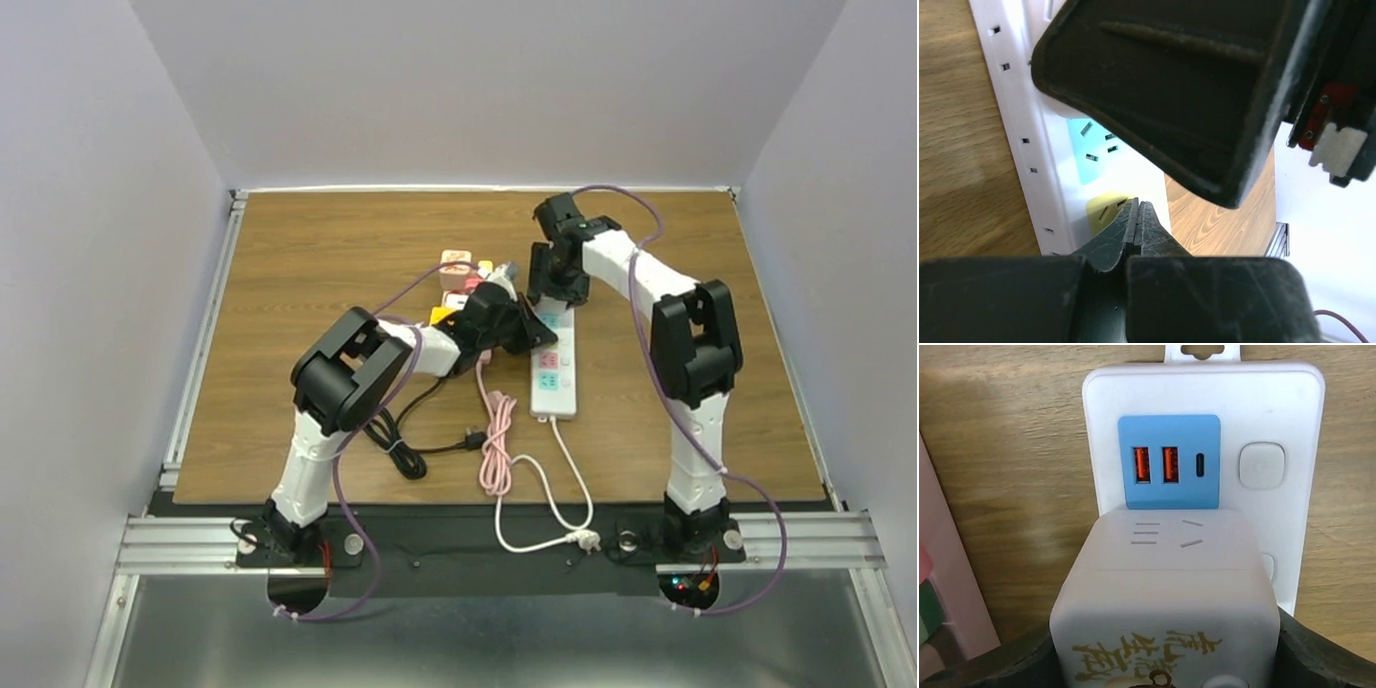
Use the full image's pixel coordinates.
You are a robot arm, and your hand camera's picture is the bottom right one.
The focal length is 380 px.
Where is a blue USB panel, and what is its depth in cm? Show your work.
Position in the image: (1168, 463)
Edge pixels: (1122, 463), (1219, 461)
Span in pixels = sqrt((1219 - 1122)^2 + (463 - 461)^2) = 97 px
Actual span: about 3.3 cm
Distance = focal length * actual span / span in pixels = 380 * 3.3 / 97 = 12.9 cm
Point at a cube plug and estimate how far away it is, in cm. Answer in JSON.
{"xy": [1165, 611], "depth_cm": 9.0}
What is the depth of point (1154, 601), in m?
0.091
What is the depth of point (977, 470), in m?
0.167
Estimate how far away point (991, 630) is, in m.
0.205
